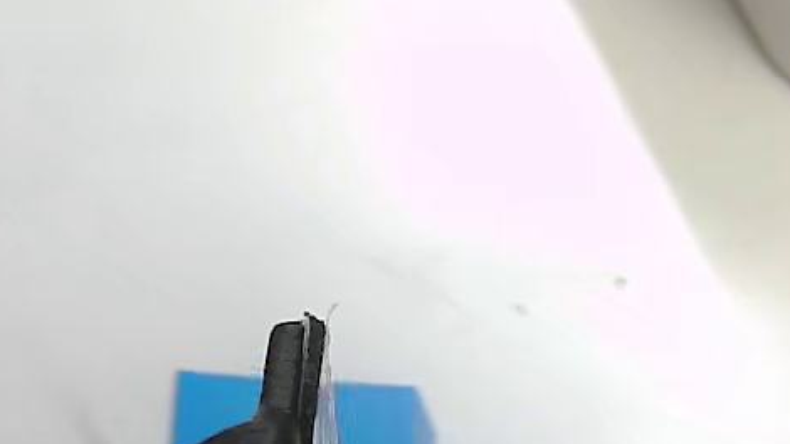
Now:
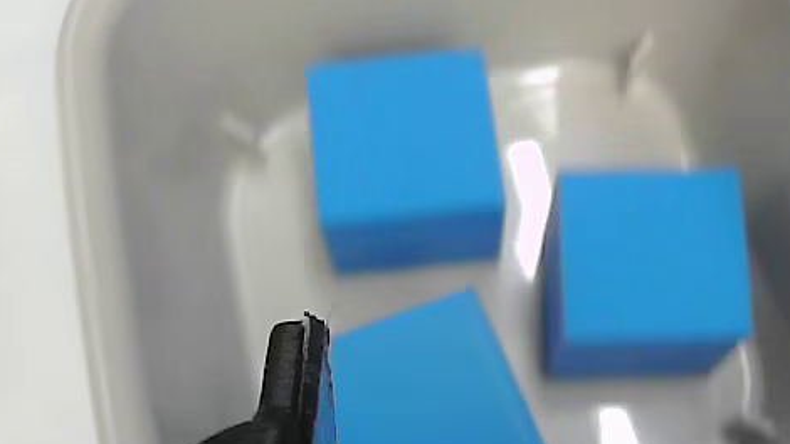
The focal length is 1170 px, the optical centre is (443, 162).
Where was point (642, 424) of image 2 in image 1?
out of view
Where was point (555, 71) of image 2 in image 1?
out of view
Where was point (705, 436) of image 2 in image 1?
out of view
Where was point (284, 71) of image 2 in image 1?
out of view
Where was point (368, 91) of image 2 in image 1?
out of view
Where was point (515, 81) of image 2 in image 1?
out of view
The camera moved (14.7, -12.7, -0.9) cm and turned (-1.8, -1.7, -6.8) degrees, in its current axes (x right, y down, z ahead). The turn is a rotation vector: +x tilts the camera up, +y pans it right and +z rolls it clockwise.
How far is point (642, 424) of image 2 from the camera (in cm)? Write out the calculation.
Same point in image 1: out of view, so can't triangulate
Estimated depth ~ 31.6 cm
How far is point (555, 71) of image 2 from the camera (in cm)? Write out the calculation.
Same point in image 1: out of view, so can't triangulate
Estimated depth ~ 35.9 cm
